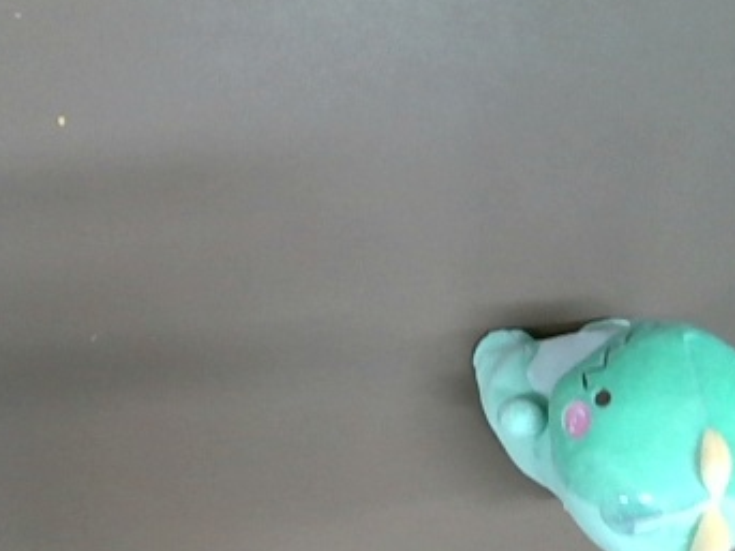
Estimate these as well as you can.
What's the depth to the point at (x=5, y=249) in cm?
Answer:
48.7cm
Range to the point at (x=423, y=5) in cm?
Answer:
48.6cm
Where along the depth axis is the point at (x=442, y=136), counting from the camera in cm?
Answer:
50.5cm
